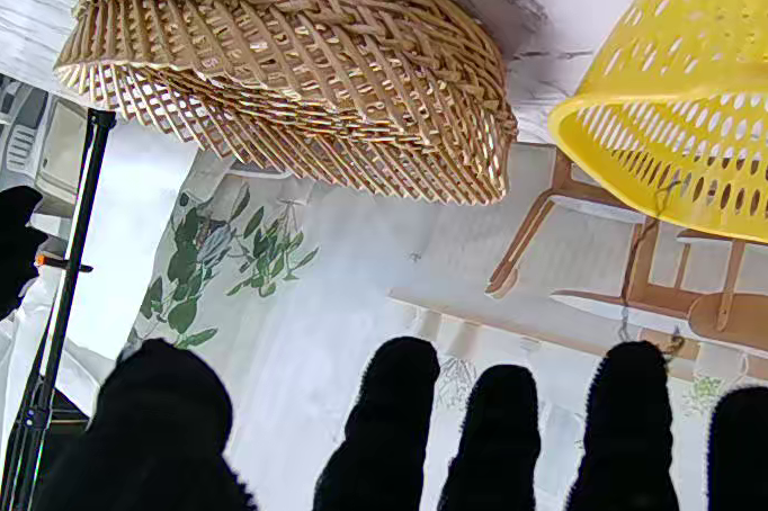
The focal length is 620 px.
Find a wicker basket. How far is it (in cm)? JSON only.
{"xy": [283, 54], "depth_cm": 25.8}
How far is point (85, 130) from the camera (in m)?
1.315
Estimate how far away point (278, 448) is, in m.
0.873
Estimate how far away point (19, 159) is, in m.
1.560
